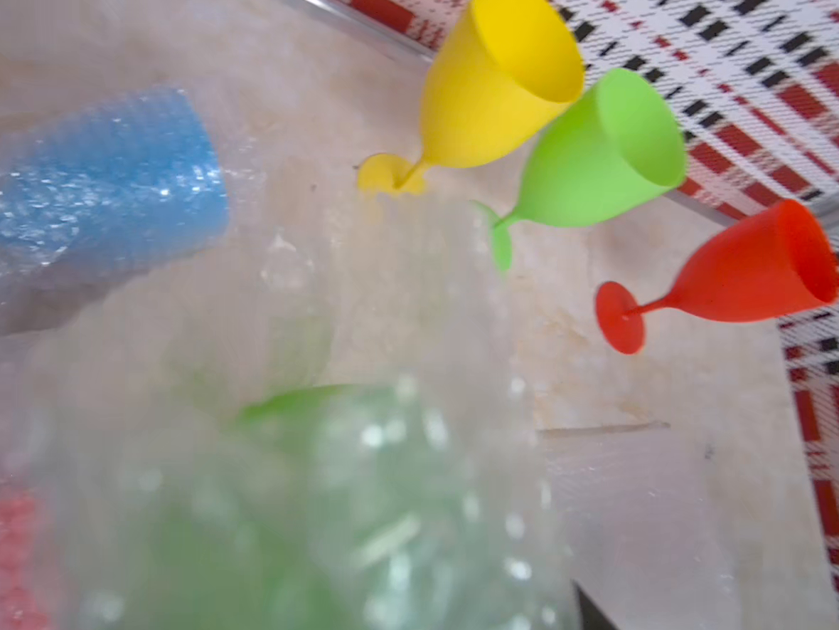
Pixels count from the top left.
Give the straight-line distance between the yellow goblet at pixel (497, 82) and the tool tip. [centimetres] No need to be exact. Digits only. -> 26
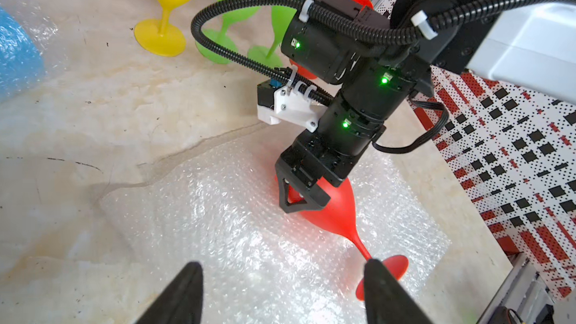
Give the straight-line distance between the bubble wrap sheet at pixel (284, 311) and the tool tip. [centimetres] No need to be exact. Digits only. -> 25
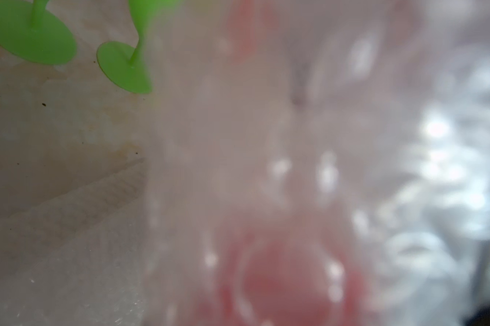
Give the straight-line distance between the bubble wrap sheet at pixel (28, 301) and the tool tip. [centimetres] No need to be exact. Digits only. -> 21
